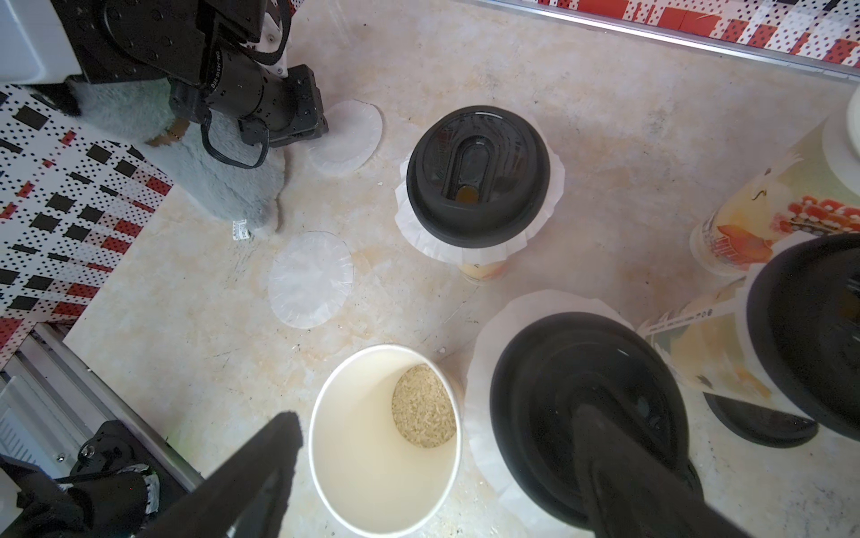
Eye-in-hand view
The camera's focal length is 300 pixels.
alignment offset from the gripper axis to the black lid seen at (479, 163) (cm; positive means right and down) = (2.6, -5.8)
the black lid seen at (479, 163) approach depth from fingertips (cm) = 12.4
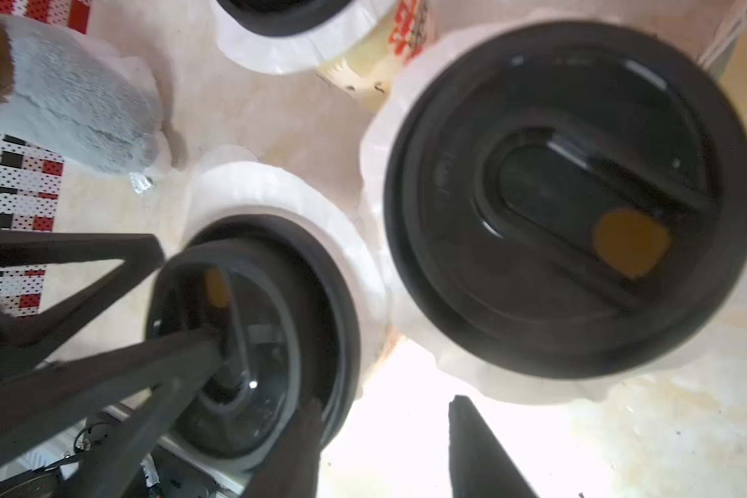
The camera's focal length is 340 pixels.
alignment offset from the gripper axis to the grey plush toy seen at (16, 71) (cm; count right and down as positive) = (-32.9, -7.7)
the grey plush toy seen at (16, 71) approach depth from fingertips (cm) = 26.3
